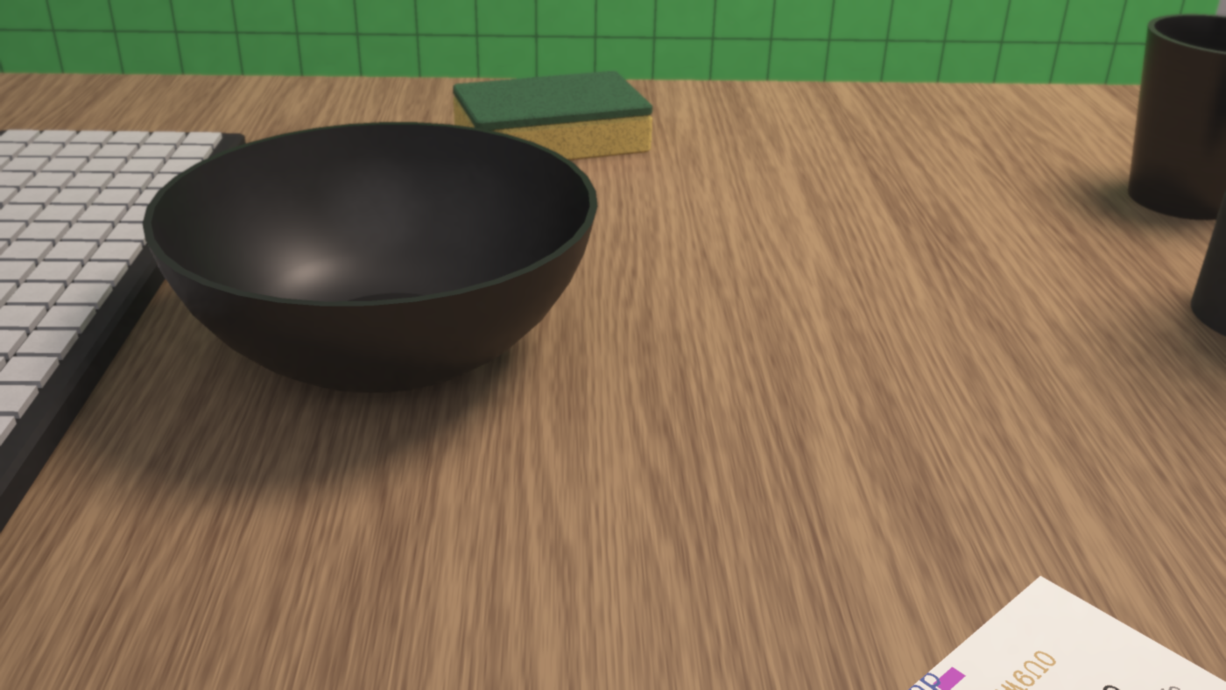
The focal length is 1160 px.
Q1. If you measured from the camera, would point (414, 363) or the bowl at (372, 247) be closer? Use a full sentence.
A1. For point (414, 363) versus the bowl at (372, 247), closer to the camera is point (414, 363).

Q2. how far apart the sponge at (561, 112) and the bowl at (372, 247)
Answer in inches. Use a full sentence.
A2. A straight line from the sponge at (561, 112) to the bowl at (372, 247) would be 6.4 in long.

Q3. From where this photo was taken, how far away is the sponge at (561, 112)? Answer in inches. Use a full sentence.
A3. The sponge at (561, 112) has a depth from the camera of 24.6 in.

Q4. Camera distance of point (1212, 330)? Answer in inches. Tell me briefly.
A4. The depth of point (1212, 330) is 19.5 in.

